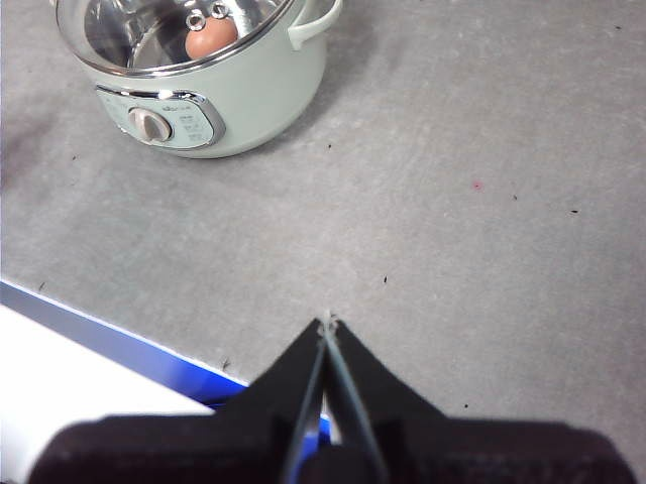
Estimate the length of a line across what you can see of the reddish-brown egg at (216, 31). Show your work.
True size: about 5.6 cm
Edge pixels: (185, 48), (233, 23)
Size in pixels = sqrt((233 - 185)^2 + (48 - 23)^2) = 54 px
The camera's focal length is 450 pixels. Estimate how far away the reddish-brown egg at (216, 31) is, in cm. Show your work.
Depth = focal length * true size / size in pixels = 450 * 5.6 / 54 = 46.7 cm
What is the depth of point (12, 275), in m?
0.47
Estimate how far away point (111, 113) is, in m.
0.45
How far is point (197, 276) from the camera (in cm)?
44.2
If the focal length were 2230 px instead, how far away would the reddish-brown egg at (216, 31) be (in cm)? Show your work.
Depth = focal length * true size / size in pixels = 2230 * 5.6 / 54 = 231.3 cm
